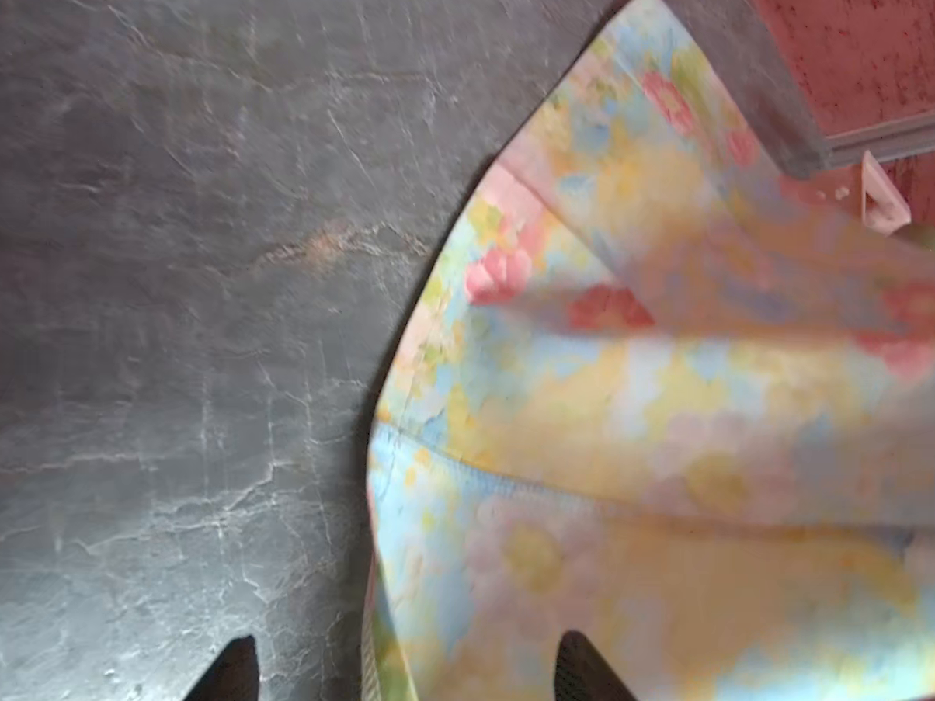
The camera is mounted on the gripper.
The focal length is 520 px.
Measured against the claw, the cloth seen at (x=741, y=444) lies right.
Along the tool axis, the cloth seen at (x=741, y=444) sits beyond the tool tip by 5.0 in.
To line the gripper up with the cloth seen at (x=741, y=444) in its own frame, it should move 5.7 in right and 1.7 in down.
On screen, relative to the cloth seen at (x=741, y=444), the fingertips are lower.
